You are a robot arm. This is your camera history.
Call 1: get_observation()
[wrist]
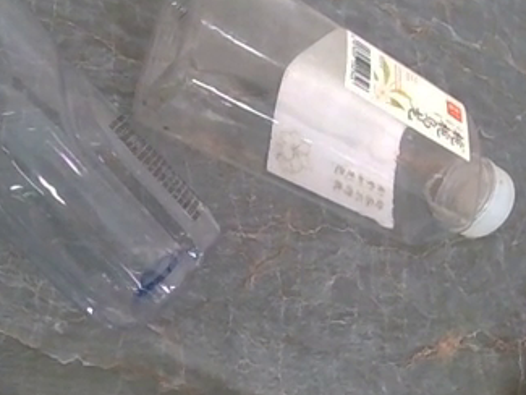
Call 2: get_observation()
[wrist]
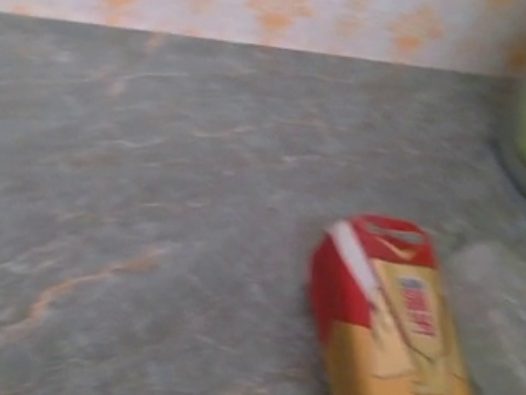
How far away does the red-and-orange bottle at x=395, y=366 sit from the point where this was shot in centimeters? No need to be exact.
30 centimeters

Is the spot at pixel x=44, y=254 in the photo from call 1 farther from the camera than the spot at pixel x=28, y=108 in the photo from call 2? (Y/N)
N

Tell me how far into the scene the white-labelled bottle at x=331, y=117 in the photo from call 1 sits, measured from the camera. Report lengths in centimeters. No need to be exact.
27 centimeters

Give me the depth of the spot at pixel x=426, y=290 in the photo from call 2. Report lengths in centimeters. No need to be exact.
34 centimeters

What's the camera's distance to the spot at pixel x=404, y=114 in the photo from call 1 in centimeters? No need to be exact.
28 centimeters

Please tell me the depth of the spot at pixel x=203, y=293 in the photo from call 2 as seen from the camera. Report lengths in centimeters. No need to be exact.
37 centimeters

